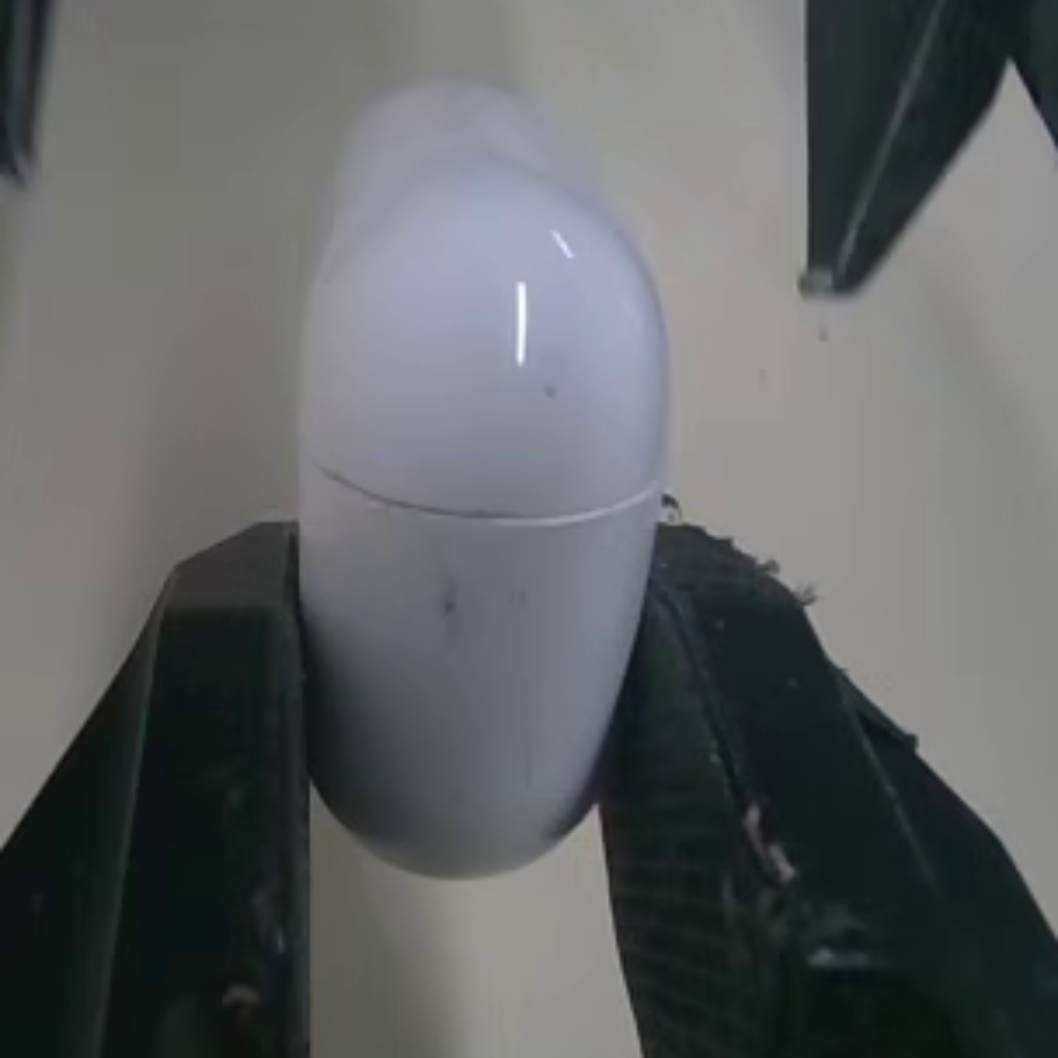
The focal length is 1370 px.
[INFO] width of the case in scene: 1.9 centimetres
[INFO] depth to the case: 6.8 centimetres
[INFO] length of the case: 4.5 centimetres
